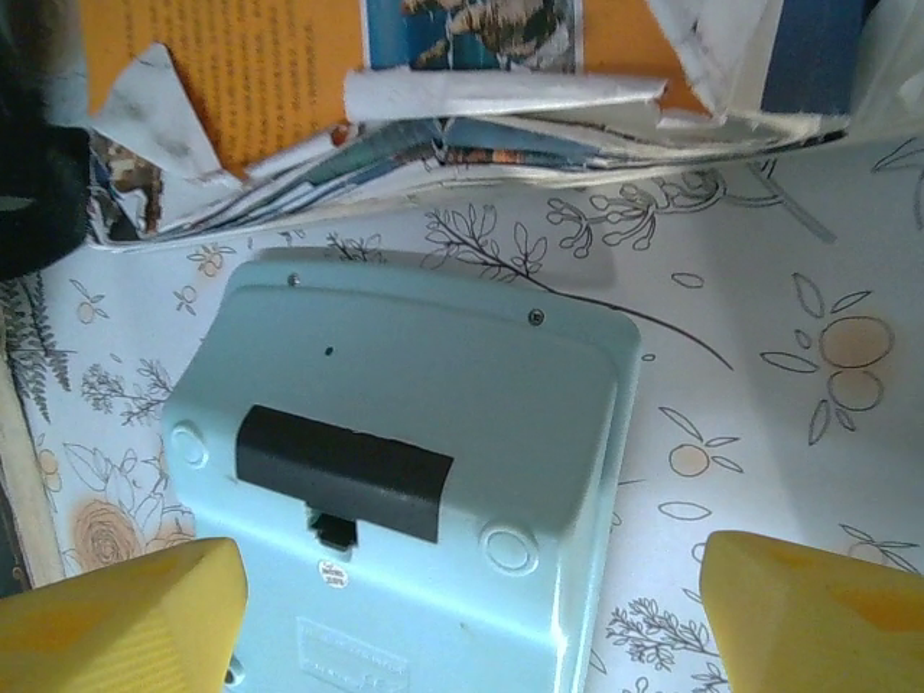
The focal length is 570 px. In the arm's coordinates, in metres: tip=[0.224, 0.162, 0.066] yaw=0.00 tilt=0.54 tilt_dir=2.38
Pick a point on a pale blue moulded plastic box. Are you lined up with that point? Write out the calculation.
Pale blue moulded plastic box: pixel (433, 433)
Spot straight below the gripper: (511, 519)
Error right in the picture: about -0.019 m
Error up in the picture: about 0.015 m
Picture right, in the arm's axes = (cos(yaw), sin(yaw)) = (cos(0.00), sin(0.00)) = (1.000, 0.000)
Picture up, in the arm's axes = (-sin(yaw), cos(yaw)) = (0.000, 1.000)
Move = error right * picture right + error up * picture up = -0.019 * (1.000, 0.000) + 0.015 * (0.000, 1.000) = (-0.019, 0.015) m
Goal = tip + move = (0.224, 0.162) + (-0.019, 0.015) = (0.205, 0.177) m
Length of the move = sqrt((-0.019)^2 + 0.015^2) = 0.024 m
Lined up (within 0.02 m)? 0.024 >= 0.02, so no
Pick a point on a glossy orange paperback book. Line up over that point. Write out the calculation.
Glossy orange paperback book: pixel (218, 58)
Spot straight below the gripper: (511, 519)
Error right in the picture: about -0.091 m
Error up in the picture: about 0.112 m
Picture right, in the arm's axes = (cos(yaw), sin(yaw)) = (cos(0.00), sin(0.00)) = (1.000, 0.000)
Picture up, in the arm's axes = (-sin(yaw), cos(yaw)) = (0.000, 1.000)
Move = error right * picture right + error up * picture up = -0.091 * (1.000, 0.000) + 0.112 * (0.000, 1.000) = (-0.091, 0.112) m
Goal = tip + move = (0.224, 0.162) + (-0.091, 0.112) = (0.133, 0.274) m
Length of the move = sqrt((-0.091)^2 + 0.112^2) = 0.144 m
Already lined up (within 0.02 m)? 0.144 >= 0.02, so no
